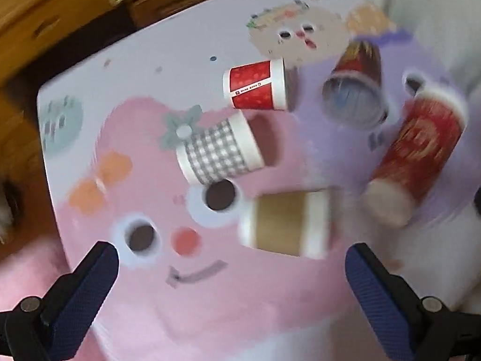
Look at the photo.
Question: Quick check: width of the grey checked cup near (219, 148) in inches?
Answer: Roughly 2.4 in.

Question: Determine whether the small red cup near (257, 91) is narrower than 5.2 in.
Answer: Yep.

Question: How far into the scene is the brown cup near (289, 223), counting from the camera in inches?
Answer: Depth: 10.5 in.

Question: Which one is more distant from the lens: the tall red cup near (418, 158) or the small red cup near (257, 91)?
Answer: The small red cup is further.

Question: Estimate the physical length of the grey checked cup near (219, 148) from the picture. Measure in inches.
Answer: Around 3.5 in long.

